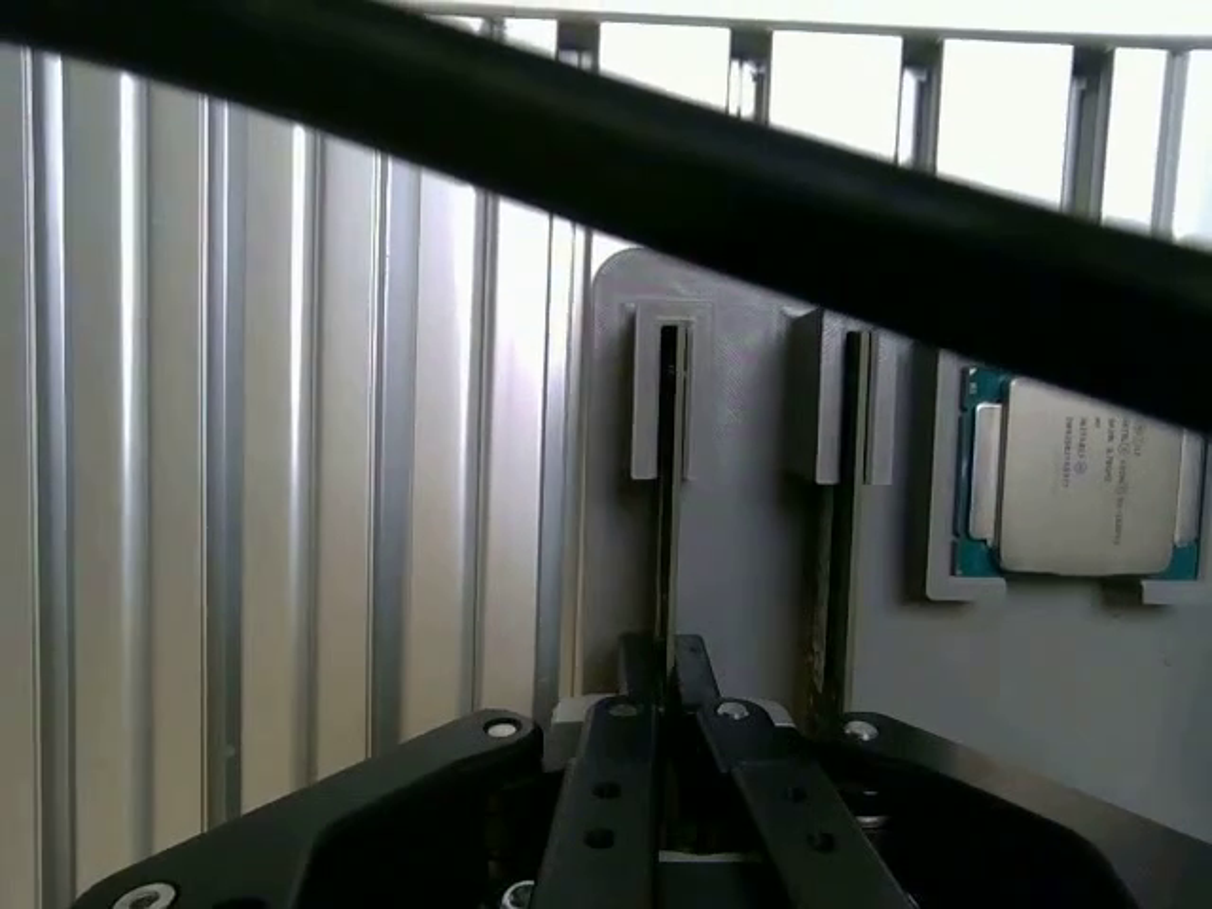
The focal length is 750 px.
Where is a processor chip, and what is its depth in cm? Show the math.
Position in the image: (1087, 502)
Endpoints: (1001, 473), (1179, 485)
Apparent span = √((1179 - 1001)² + (485 - 473)²) = 178 px
Actual span ≈ 3.8 cm
Depth = focal length · actual span / apparent span = 750 · 3.8 / 178 = 16.0 cm
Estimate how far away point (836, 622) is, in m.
0.161
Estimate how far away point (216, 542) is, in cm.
17.5
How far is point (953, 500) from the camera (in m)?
0.158
